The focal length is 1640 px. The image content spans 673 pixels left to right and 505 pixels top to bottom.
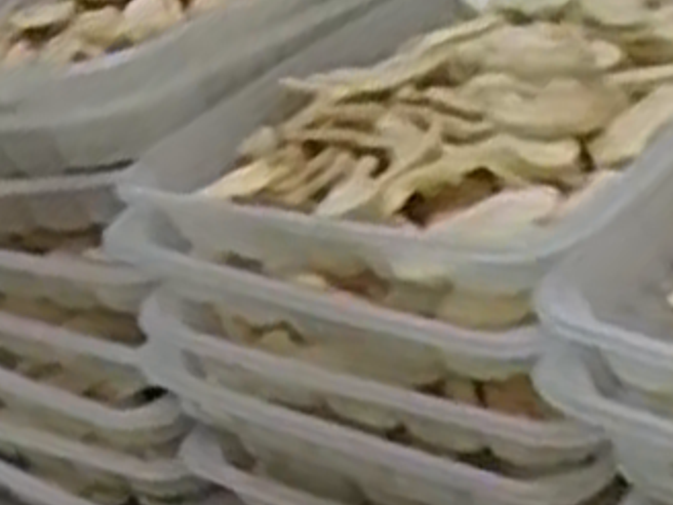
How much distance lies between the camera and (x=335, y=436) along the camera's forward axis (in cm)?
48.8

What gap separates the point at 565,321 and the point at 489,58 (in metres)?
0.15

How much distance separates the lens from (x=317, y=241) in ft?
1.52

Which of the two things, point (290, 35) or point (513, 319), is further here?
point (290, 35)

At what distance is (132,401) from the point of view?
0.58 metres

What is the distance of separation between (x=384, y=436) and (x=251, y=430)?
0.05 m

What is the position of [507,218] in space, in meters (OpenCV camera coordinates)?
(0.046, -0.009, 0.450)

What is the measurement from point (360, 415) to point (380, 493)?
30 mm

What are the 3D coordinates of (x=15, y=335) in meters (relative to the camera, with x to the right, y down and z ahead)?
(-0.117, 0.030, 0.592)

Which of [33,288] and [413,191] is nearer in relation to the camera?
[413,191]

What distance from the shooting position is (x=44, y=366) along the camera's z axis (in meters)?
0.59

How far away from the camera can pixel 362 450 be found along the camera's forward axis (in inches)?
19.02

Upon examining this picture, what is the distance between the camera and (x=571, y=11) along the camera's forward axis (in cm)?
56.3

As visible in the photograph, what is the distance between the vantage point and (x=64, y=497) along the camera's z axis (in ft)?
1.99

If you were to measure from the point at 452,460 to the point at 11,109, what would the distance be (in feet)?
0.61

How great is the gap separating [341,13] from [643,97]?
132mm

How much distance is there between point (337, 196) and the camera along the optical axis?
46.4 centimetres

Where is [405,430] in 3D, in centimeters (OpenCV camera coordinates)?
(2.0, 5.1, 47.5)

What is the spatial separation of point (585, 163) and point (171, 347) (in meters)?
0.14

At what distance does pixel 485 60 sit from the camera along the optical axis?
0.53 m

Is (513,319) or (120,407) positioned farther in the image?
(120,407)
